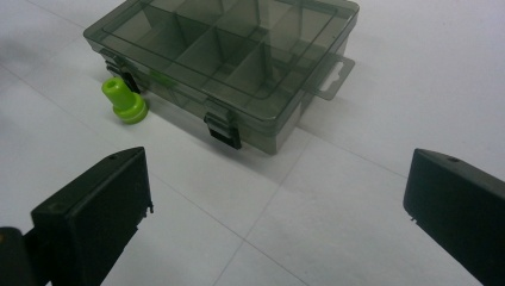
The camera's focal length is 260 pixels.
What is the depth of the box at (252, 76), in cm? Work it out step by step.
Actual span ≈ 18.4 cm
Opposite edges: (120, 76), (345, 76)
Apparent span = 345 − 120 = 225 px
Depth = focal length × actual span ÷ apparent span = 260 × 18.4 ÷ 225 = 21.3 cm
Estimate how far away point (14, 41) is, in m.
0.319
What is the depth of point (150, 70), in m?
0.195
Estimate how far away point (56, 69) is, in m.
0.282
